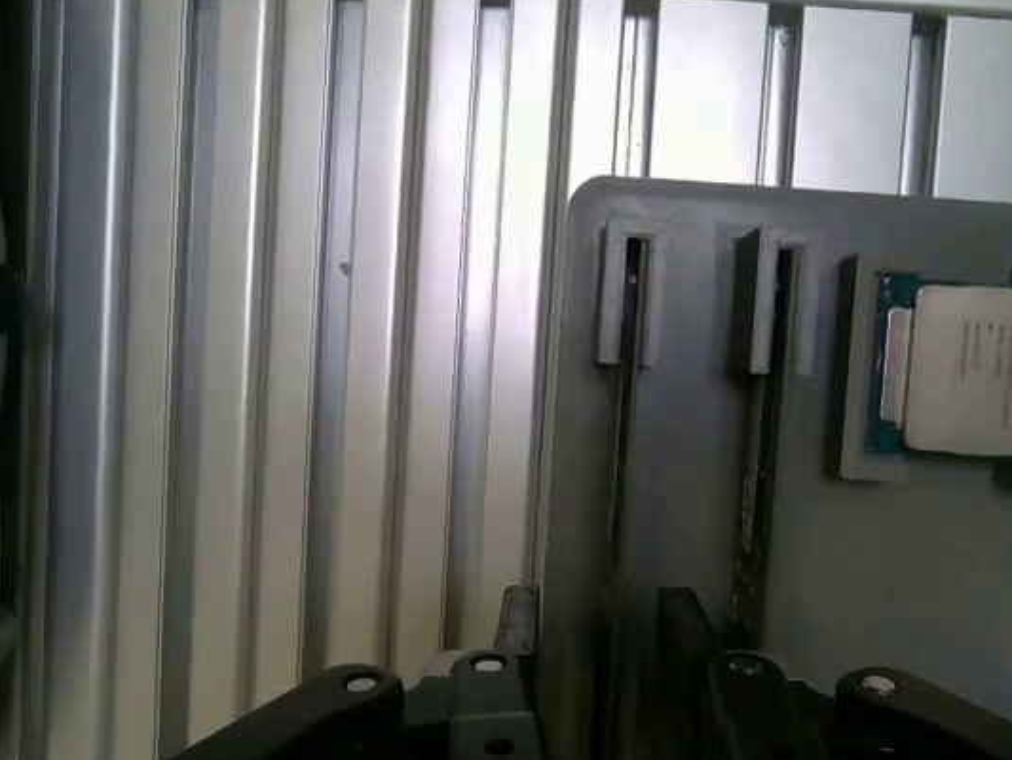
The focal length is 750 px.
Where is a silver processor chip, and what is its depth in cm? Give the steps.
Location: (986, 344)
Edge pixels: (976, 455), (989, 287)
Span in pixels = sqrt((989 - 976)^2 + (455 - 287)^2) = 169 px
Real span ≈ 4.3 cm
Distance = focal length * real span / span in pixels = 750 * 4.3 / 169 = 19.1 cm
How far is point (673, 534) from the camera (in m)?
0.201
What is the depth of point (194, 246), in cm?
20.9
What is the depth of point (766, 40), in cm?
20.5
